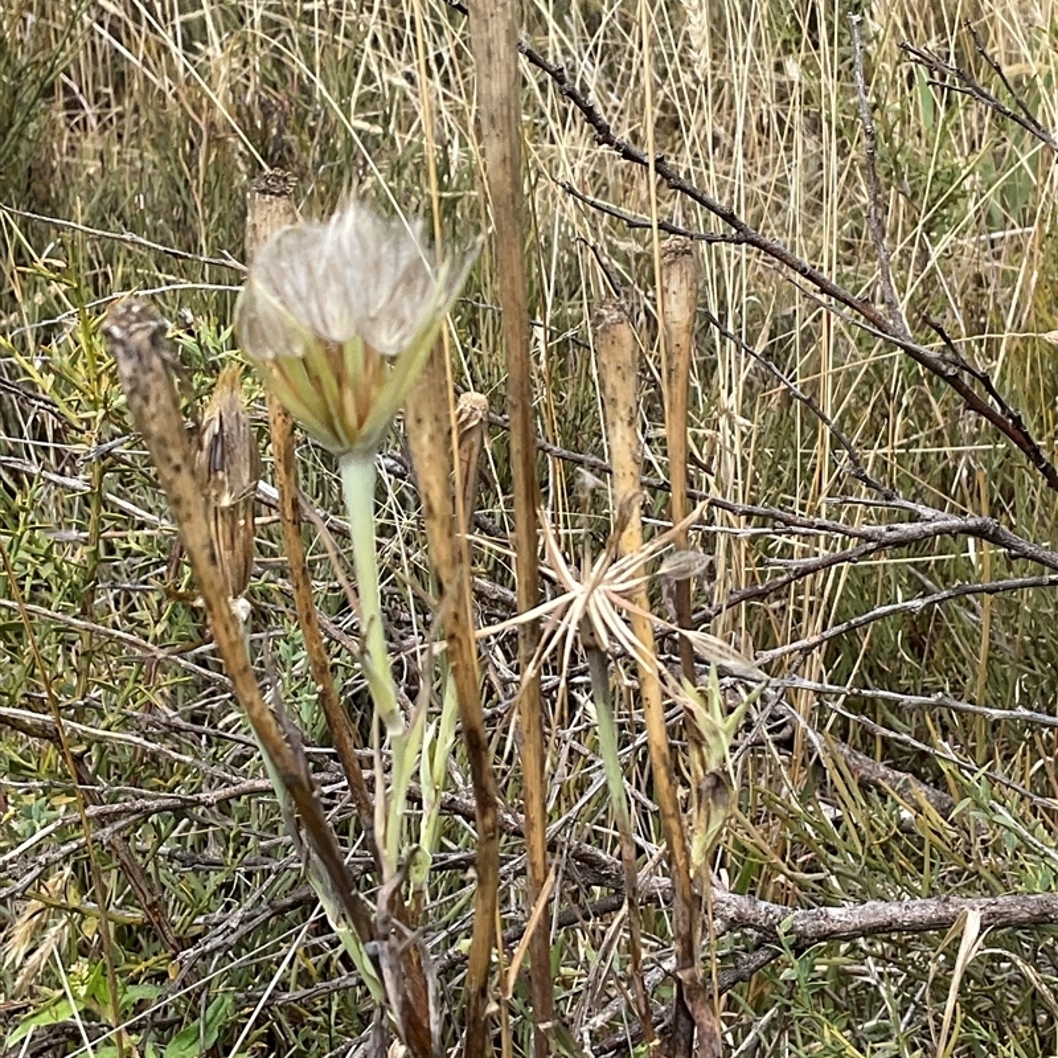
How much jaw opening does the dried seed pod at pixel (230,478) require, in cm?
roughly 1.4cm
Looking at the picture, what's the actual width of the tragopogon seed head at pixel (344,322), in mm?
I'd say 50mm.
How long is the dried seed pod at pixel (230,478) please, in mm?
54mm, roughly.
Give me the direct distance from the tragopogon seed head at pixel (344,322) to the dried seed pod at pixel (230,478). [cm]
Around 6.7cm, point to point.
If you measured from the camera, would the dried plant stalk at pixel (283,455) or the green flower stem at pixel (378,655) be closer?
That would be the green flower stem.
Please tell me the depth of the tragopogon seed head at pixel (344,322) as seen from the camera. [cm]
Somewhere near 39.9cm.
